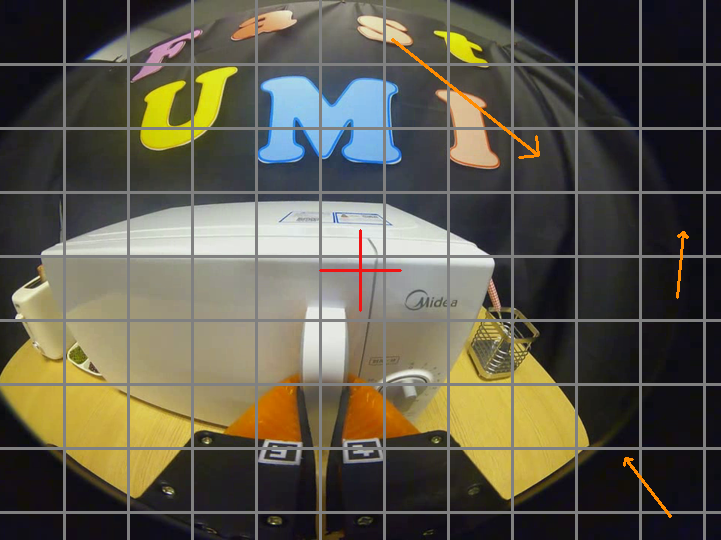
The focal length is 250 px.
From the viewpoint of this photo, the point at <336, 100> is 461 mm away.
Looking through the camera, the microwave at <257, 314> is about 118 mm away.
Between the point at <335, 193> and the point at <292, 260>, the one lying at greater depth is the point at <335, 193>.
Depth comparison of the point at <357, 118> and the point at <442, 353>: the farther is the point at <357, 118>.
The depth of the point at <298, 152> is 508 mm.
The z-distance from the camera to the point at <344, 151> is 519 mm.
